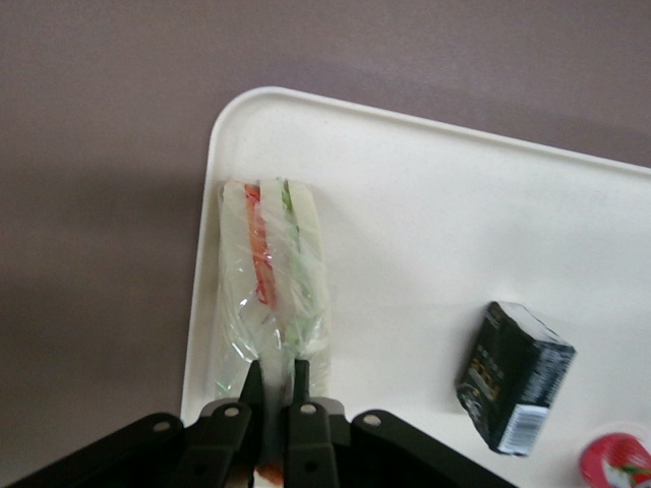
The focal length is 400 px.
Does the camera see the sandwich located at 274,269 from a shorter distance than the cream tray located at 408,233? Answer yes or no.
yes
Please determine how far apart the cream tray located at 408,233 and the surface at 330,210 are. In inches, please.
1.9 inches
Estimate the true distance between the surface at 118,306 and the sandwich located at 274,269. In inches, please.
5.7 inches
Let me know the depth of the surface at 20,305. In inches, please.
9.7 inches
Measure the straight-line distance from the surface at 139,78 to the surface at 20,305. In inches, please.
6.3 inches
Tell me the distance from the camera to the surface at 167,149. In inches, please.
8.8 inches
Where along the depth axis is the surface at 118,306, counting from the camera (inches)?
9.8 inches
